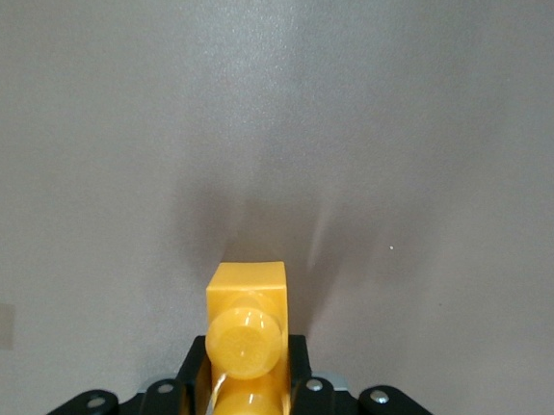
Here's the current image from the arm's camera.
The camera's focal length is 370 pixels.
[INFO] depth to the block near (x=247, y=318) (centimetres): 13
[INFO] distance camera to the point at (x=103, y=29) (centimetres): 16
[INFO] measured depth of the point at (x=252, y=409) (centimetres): 12
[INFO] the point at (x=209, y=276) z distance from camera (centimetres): 18
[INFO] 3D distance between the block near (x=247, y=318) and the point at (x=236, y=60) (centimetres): 11
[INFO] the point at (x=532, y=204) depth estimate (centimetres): 17
